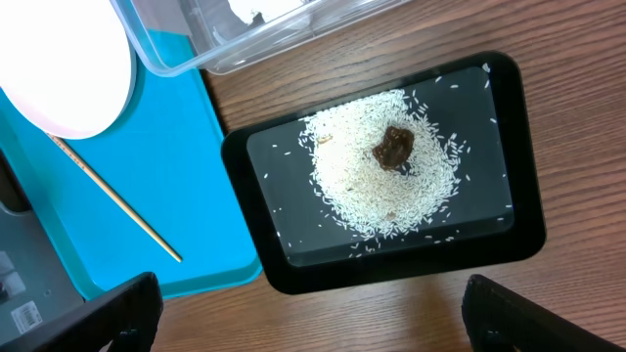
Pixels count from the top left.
<question>Before the grasp: does the black tray fit within a 15 in grip aperture? Format: JSON</question>
<answer>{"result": true}</answer>
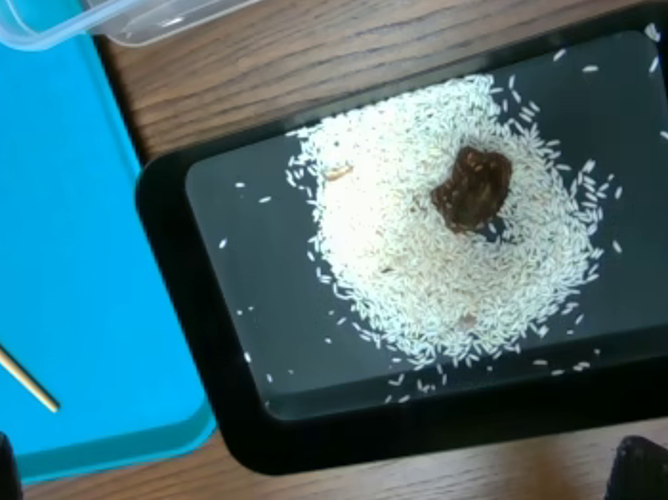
<question>Before the grasp: does the rice near [422, 275] fit within a 8.2 in grip aperture? Format: JSON</question>
<answer>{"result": true}</answer>
